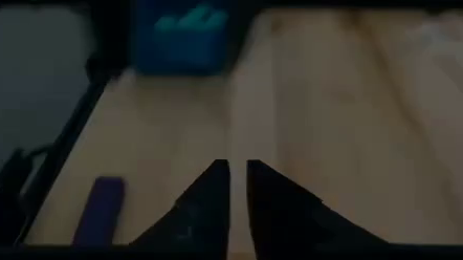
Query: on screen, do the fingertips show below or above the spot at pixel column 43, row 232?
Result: above
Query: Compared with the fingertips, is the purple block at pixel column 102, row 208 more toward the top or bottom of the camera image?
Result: bottom
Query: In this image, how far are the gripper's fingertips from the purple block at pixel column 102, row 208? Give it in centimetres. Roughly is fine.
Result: 19 cm
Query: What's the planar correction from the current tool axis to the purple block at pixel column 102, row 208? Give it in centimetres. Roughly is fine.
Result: left by 9 cm; down by 10 cm
